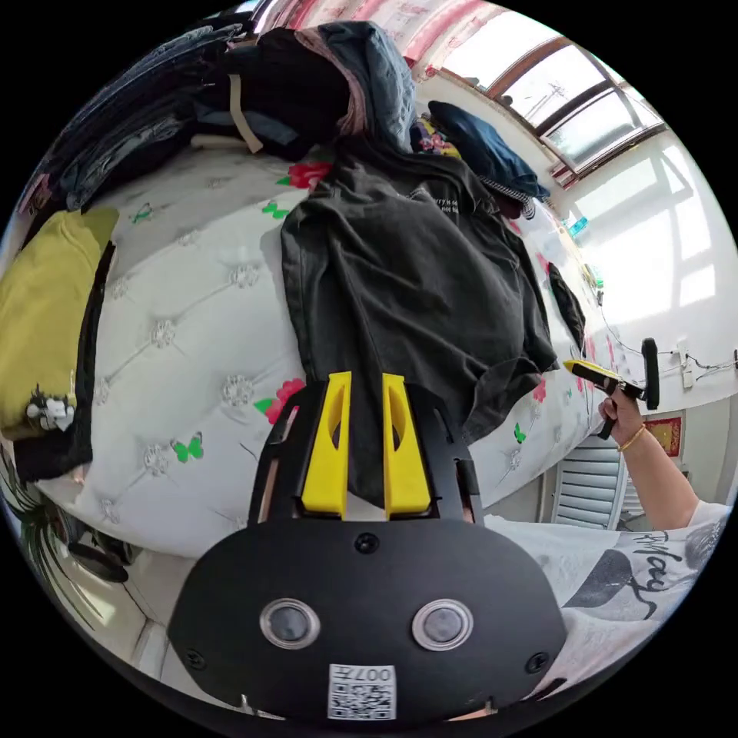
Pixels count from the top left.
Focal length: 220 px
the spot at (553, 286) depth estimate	0.55 meters
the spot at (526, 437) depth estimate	0.33 meters
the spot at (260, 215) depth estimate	0.25 meters
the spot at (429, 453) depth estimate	0.08 meters
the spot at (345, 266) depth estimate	0.26 meters
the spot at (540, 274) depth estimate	0.54 meters
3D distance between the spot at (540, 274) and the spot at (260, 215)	0.78 meters
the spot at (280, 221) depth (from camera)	0.26 meters
